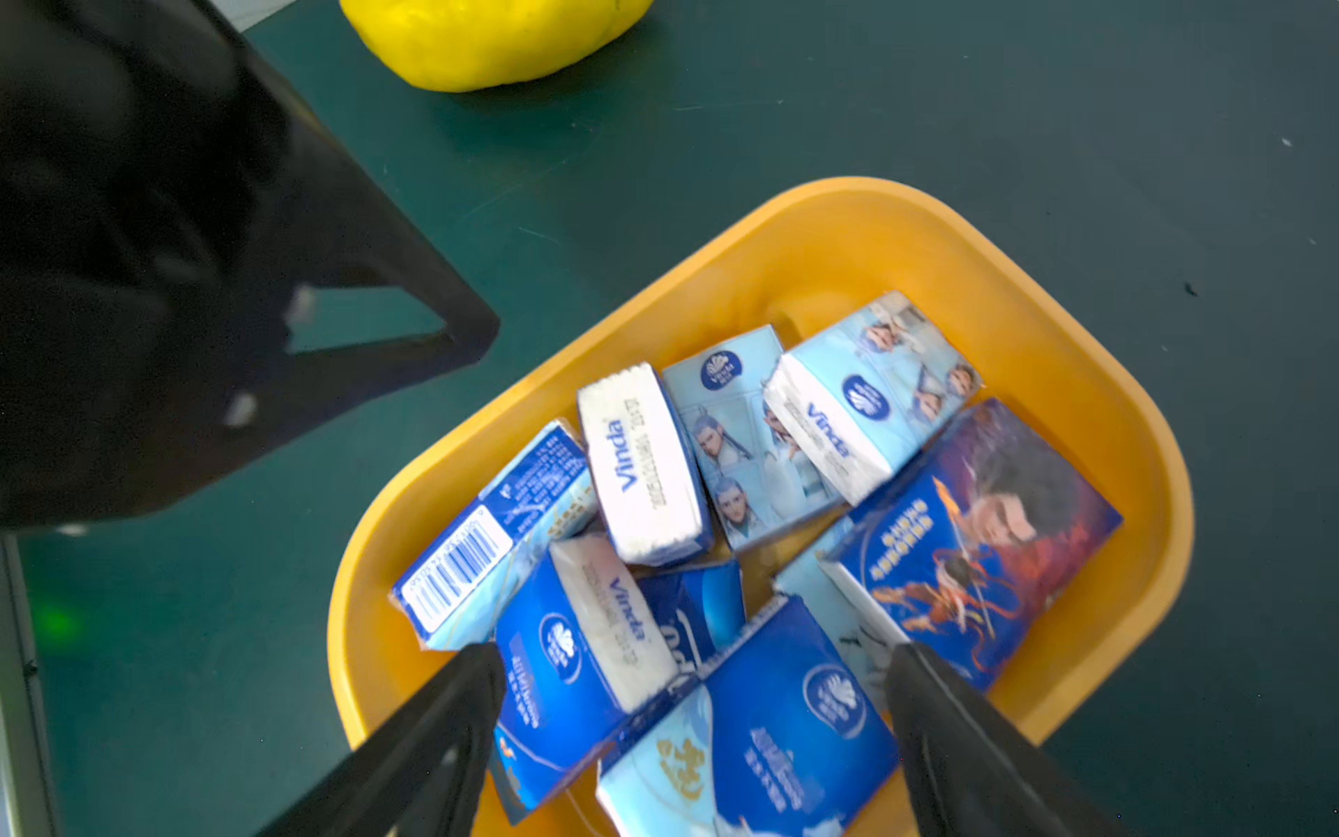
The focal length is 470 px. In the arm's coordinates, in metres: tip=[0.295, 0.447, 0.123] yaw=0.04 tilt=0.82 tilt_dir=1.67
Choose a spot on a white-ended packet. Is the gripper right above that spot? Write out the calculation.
White-ended packet: pixel (646, 464)
Spot straight below the gripper: (692, 647)
Error right in the picture: about -0.013 m
Error up in the picture: about 0.053 m
Picture right, in the arm's axes = (cos(yaw), sin(yaw)) = (cos(0.04), sin(0.04)) = (0.999, 0.040)
Picture up, in the arm's axes = (-sin(yaw), cos(yaw)) = (-0.040, 0.999)
Move = error right * picture right + error up * picture up = -0.013 * (0.999, 0.040) + 0.053 * (-0.040, 0.999) = (-0.015, 0.052) m
Target = tip + move = (0.295, 0.447) + (-0.015, 0.052) = (0.280, 0.499) m
Length of the move = sqrt((-0.015)^2 + 0.052^2) = 0.054 m
Lined up (within 0.02 m)? 0.054 >= 0.02, so no
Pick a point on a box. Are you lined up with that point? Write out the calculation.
Box: pixel (1086, 349)
Spot straight below the gripper: (692, 647)
Error right in the picture: about 0.131 m
Error up in the picture: about 0.087 m
Picture right, in the arm's axes = (cos(yaw), sin(yaw)) = (cos(0.04), sin(0.04)) = (0.999, 0.040)
Picture up, in the arm's axes = (-sin(yaw), cos(yaw)) = (-0.040, 0.999)
Move = error right * picture right + error up * picture up = 0.131 * (0.999, 0.040) + 0.087 * (-0.040, 0.999) = (0.127, 0.092) m
Target = tip + move = (0.295, 0.447) + (0.127, 0.092) = (0.422, 0.539) m
Length of the move = sqrt(0.127^2 + 0.092^2) = 0.157 m
Lined up (within 0.02 m)? 0.157 >= 0.02, so no
